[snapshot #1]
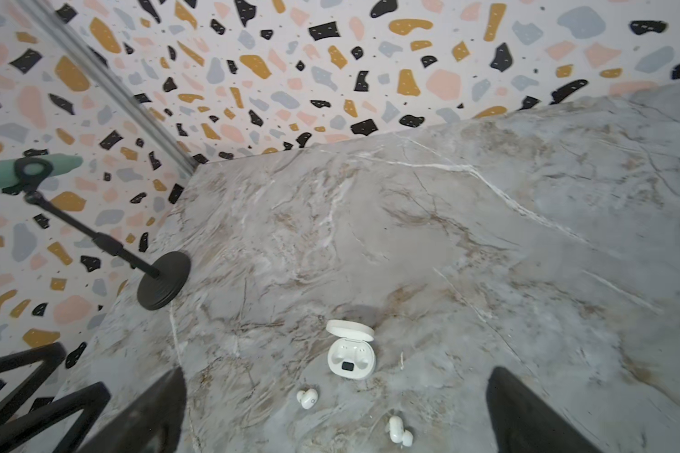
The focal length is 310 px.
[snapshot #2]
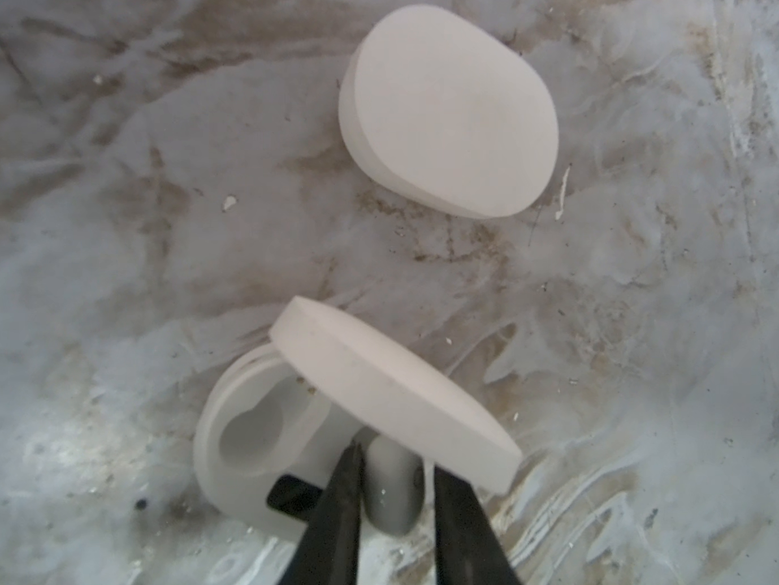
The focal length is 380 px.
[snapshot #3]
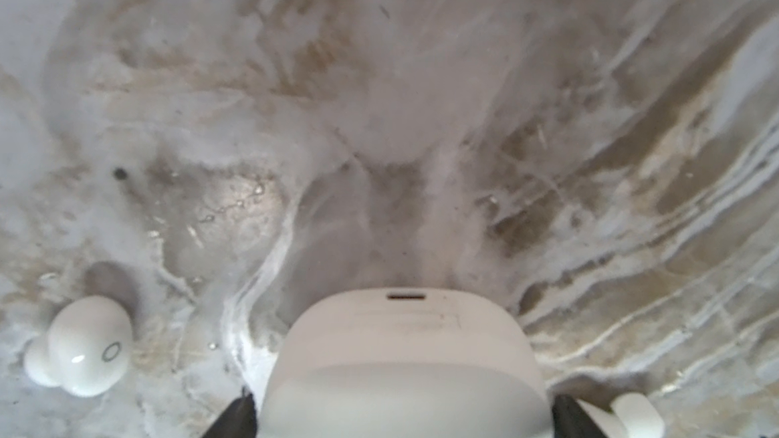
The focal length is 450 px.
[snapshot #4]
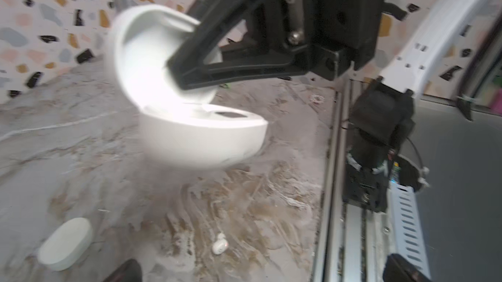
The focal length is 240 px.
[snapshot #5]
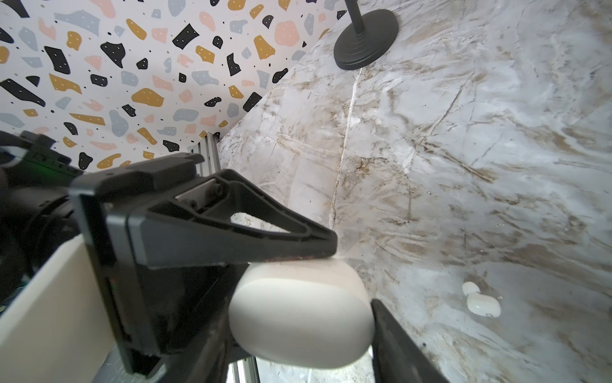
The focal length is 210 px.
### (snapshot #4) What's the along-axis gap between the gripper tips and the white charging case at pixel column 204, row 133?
11 millimeters.

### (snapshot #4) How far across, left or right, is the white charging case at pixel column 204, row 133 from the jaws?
Left by 18 millimeters.

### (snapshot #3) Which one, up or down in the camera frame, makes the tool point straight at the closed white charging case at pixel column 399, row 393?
Up.

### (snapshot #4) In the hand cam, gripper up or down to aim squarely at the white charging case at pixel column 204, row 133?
Up.

